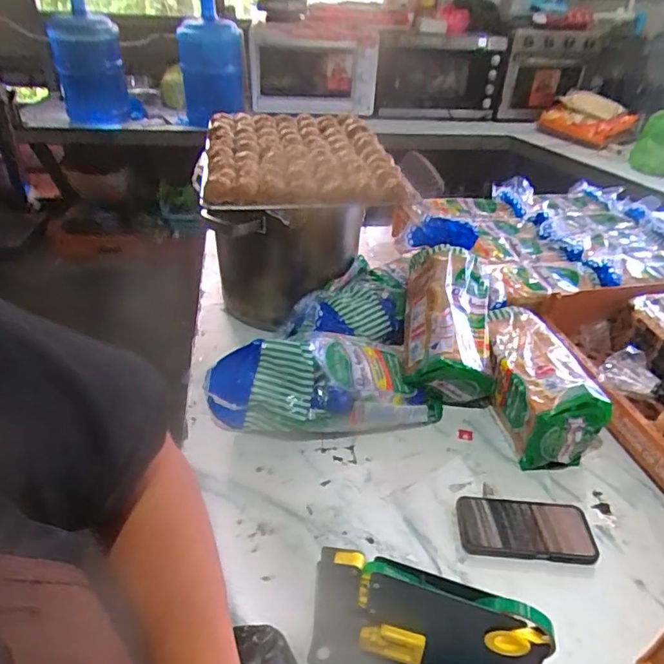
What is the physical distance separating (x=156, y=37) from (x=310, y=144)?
1.745 meters

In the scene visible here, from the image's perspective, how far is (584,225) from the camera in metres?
1.286

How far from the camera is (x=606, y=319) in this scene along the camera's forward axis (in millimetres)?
952

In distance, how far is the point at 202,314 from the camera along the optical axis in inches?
41.44

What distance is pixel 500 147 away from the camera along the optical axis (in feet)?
8.207

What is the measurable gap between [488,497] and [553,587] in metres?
0.132

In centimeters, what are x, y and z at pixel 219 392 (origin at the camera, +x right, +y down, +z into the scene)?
(-16.5, 8.8, 75.6)

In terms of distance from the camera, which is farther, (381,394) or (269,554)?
(381,394)

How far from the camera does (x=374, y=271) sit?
962 millimetres

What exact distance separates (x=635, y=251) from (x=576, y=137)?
1.677m

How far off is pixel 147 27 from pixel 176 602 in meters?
2.562

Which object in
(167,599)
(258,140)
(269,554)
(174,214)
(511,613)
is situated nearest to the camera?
(167,599)

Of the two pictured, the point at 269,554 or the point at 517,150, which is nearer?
the point at 269,554

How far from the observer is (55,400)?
0.276 meters

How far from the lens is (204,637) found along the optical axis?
1.173 ft

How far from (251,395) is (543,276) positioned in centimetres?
63.9

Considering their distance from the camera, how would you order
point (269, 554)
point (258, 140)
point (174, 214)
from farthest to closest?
1. point (174, 214)
2. point (258, 140)
3. point (269, 554)

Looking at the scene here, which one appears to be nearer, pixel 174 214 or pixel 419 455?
pixel 419 455

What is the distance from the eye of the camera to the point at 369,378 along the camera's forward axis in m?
0.786

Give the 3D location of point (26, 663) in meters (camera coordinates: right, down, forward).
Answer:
(-0.115, 0.125, 0.195)

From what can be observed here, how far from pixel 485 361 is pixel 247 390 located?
37.0cm

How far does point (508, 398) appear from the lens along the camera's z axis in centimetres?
78.4

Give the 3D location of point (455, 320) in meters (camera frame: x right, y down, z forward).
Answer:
(0.196, -0.018, 0.818)
